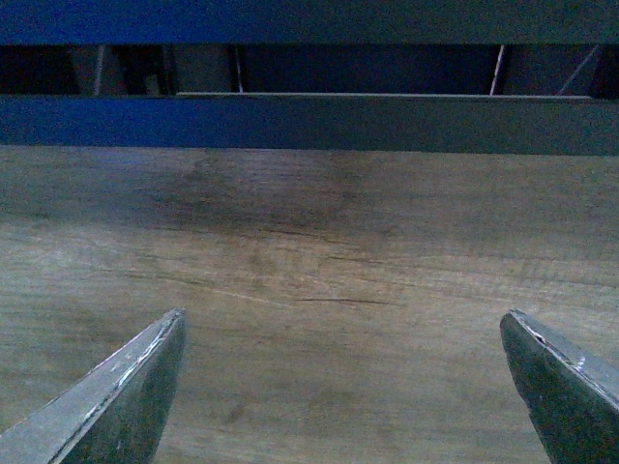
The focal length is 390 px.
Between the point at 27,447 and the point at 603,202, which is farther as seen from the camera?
the point at 603,202

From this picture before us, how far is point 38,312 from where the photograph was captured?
0.936 feet

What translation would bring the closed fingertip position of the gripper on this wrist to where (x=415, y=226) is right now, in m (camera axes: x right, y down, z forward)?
(0.056, -0.029, 0.134)

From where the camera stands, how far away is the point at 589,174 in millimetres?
214

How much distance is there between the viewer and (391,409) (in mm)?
308

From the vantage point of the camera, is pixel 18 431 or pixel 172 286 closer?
pixel 18 431

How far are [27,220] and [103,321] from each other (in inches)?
3.41

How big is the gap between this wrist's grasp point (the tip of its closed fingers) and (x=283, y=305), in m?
0.171

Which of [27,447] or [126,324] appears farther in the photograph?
[126,324]

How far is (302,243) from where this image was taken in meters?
0.245

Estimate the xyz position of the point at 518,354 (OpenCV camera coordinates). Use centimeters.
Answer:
(5.1, 2.9, 9.3)

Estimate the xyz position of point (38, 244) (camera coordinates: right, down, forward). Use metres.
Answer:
(-0.185, 0.005, 0.260)

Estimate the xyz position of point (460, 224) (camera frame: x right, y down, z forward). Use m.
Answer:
(0.091, -0.007, 0.231)

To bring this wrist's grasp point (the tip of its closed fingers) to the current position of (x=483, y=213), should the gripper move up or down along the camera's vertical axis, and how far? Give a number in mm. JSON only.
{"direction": "up", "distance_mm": 36}

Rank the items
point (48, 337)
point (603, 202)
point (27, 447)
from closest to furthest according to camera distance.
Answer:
point (27, 447) → point (603, 202) → point (48, 337)

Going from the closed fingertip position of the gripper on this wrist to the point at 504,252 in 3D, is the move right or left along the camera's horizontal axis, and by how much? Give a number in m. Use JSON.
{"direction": "right", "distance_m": 0.113}

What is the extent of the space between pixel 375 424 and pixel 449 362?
0.288 ft

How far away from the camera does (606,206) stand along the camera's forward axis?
0.221 m

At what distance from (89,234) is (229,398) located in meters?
0.169

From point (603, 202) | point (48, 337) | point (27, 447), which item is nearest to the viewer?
point (27, 447)

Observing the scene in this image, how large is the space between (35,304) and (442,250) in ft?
0.958

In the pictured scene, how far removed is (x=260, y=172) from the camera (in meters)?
0.229

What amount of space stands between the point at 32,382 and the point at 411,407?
31.3cm

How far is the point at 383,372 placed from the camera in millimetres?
290

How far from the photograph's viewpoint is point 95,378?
72mm

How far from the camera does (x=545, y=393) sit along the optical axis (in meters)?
0.084

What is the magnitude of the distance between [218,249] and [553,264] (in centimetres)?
21.3
